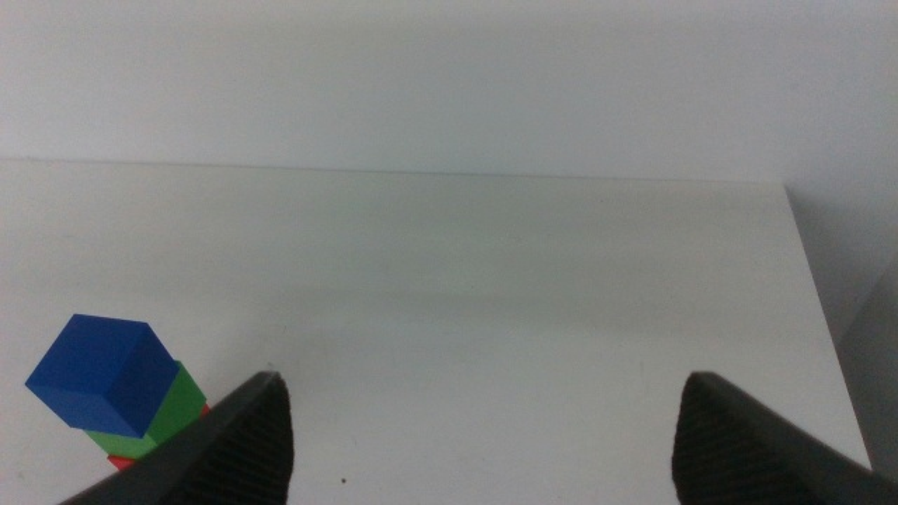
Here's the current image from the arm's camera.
Compared with the jaws, is the green cube at (178, 411) on the left or the right? left
how far forward along the gripper's axis is the blue cube at (101, 379) relative to the finger tips
No need to be exact. Say it as you would aloud. twenty centimetres
What lateral correction lines the TCP up with the blue cube at (101, 379)? No need to be exact. Say it as you would aloud. twenty centimetres to the left
